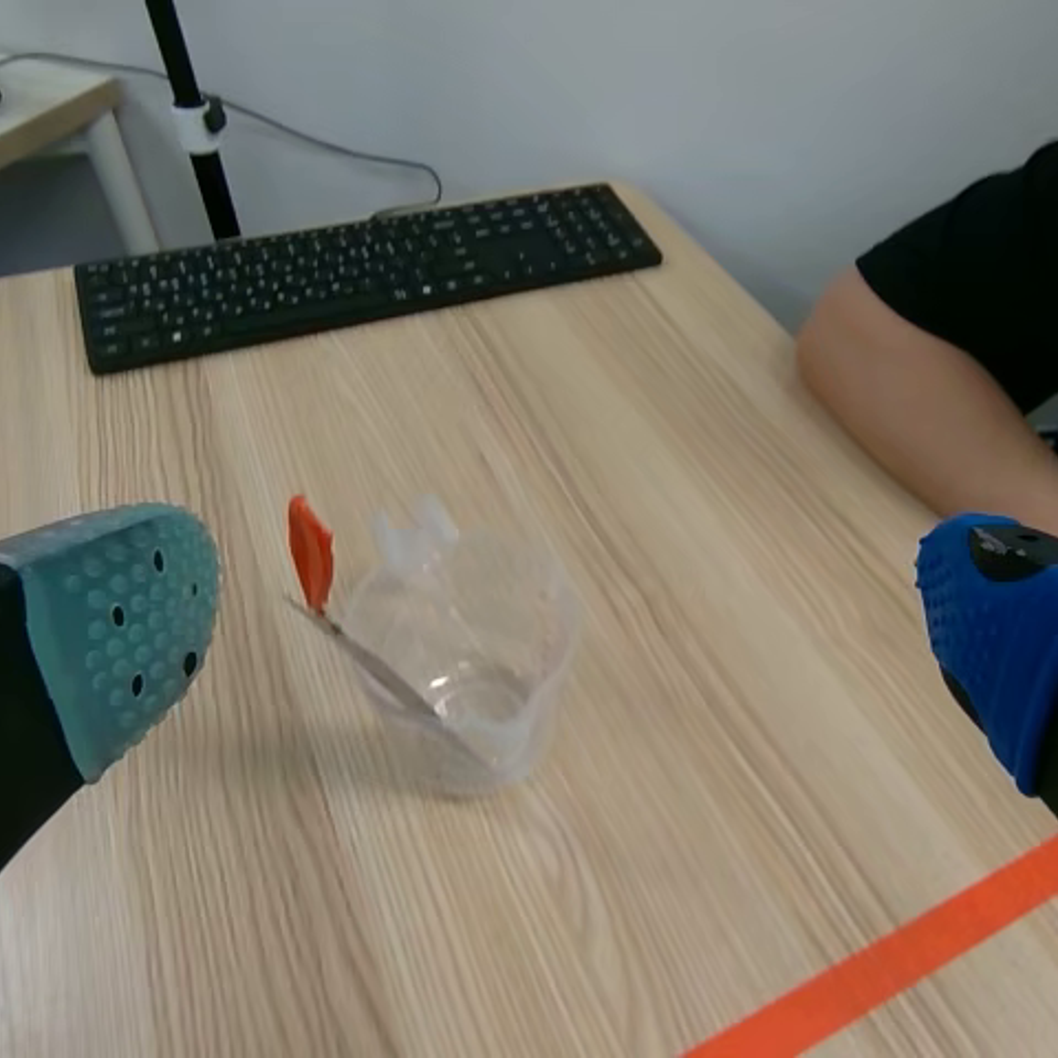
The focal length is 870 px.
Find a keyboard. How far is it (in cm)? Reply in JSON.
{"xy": [351, 265], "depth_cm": 63.1}
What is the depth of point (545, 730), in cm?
38.1
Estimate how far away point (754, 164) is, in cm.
73.3
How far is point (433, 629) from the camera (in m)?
0.411
